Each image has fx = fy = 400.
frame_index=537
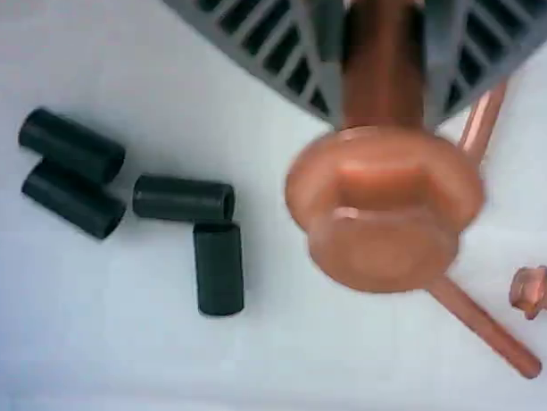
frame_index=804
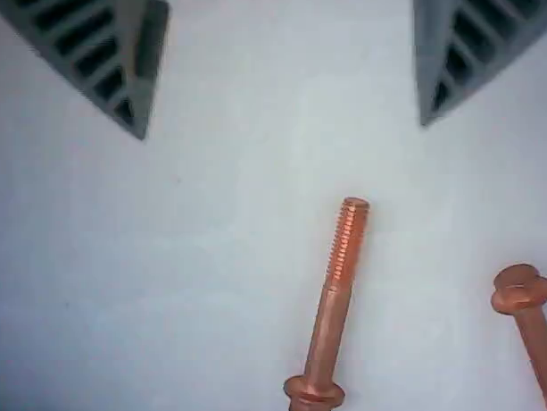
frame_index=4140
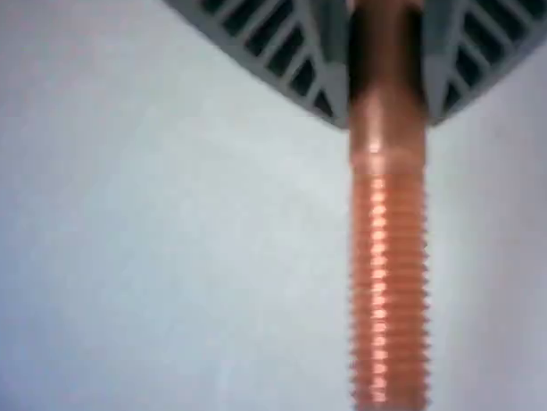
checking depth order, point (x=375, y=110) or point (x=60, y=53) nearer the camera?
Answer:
point (x=375, y=110)
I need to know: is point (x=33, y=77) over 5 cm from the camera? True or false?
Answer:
true
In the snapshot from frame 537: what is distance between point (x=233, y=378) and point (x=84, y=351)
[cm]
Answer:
10.1 cm
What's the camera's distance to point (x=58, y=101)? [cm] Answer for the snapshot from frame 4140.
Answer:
11.9 cm
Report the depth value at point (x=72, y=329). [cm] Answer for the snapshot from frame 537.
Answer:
27.0 cm
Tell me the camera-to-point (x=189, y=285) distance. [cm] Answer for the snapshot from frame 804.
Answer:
26.4 cm
